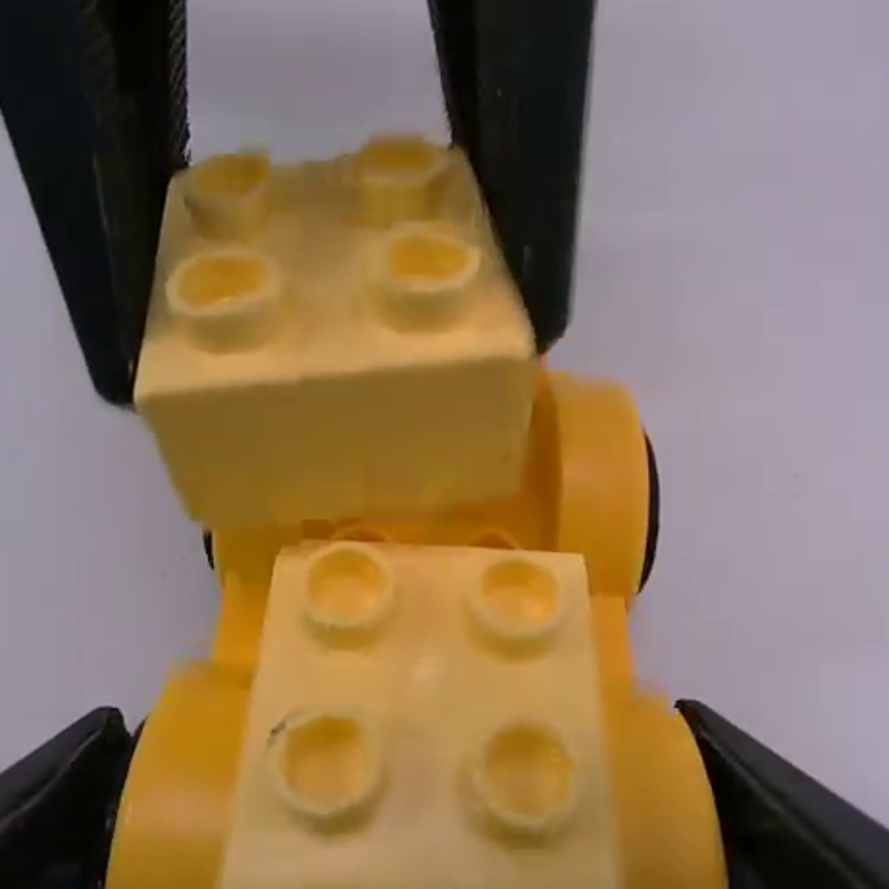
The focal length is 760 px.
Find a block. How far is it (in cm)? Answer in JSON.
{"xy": [424, 778], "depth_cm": 6.2}
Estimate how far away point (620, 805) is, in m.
0.067
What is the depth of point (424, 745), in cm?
6.4
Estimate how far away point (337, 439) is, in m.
0.071
